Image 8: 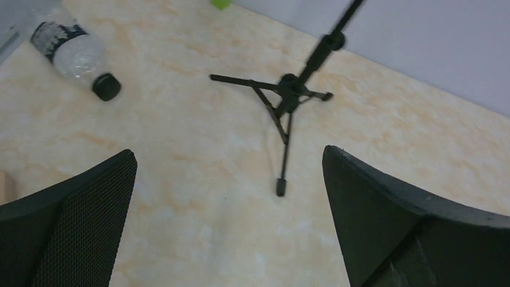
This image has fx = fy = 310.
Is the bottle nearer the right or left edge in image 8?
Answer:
left
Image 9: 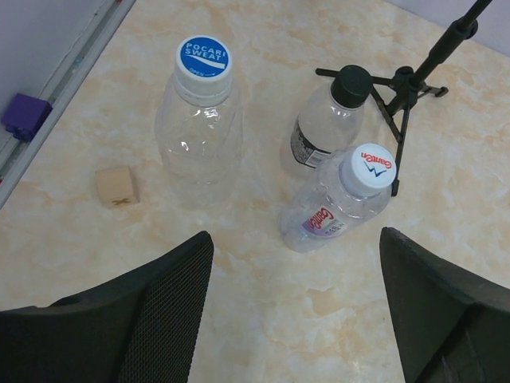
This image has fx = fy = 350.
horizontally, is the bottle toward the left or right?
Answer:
right
